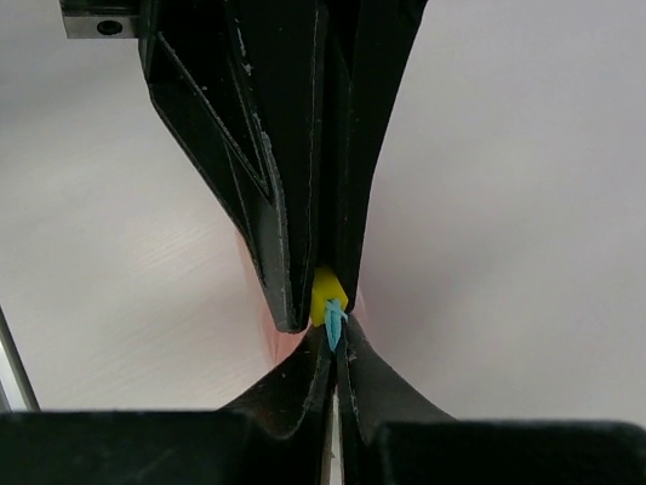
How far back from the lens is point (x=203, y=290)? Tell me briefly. The depth is 34.7cm.
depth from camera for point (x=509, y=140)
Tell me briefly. 40.6cm from the camera.
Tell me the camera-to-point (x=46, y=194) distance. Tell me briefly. Roughly 37.3cm from the viewpoint.
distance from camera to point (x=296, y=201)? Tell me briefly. Close to 10.4cm.
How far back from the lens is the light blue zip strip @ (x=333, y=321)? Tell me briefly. About 11.7cm.
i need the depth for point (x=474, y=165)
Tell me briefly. About 39.5cm.
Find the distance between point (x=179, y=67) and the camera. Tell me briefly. Point (x=179, y=67) sits about 11.6cm away.
